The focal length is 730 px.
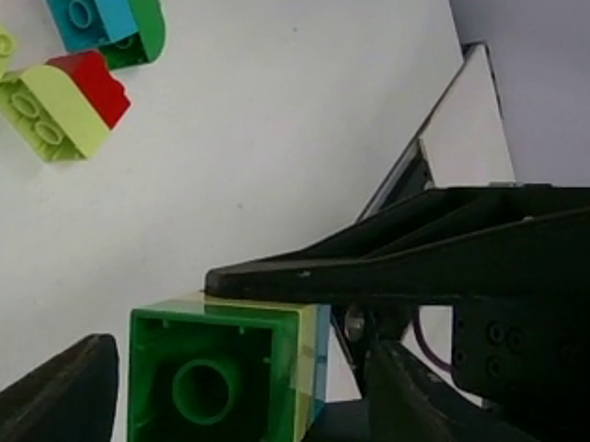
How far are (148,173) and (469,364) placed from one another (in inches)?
9.17

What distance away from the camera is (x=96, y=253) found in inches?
14.29

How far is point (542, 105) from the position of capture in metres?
0.801

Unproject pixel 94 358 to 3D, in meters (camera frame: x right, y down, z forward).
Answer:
(-0.036, 0.025, 0.128)

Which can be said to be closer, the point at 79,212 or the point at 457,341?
the point at 457,341

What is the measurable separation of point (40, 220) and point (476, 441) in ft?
0.936

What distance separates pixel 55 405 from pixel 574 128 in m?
0.783

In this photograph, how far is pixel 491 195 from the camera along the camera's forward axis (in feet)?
0.641

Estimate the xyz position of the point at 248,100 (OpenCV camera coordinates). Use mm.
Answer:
(-30, -75, 463)

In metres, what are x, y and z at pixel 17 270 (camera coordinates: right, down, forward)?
(-0.125, 0.023, 0.325)

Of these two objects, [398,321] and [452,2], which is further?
[452,2]

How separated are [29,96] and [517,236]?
8.86 inches

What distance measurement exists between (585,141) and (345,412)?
696 millimetres

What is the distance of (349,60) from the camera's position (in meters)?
0.564

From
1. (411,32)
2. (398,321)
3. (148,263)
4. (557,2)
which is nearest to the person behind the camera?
(148,263)

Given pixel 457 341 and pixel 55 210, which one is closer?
pixel 457 341

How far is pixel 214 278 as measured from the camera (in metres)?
0.176

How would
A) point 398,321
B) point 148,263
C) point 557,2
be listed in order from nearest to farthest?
point 148,263, point 398,321, point 557,2

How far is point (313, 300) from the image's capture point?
0.167m

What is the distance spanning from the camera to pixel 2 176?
0.320 meters

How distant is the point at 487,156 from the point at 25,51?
0.576 metres

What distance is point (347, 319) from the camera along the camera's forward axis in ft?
1.763

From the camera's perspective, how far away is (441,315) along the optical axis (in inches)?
27.53
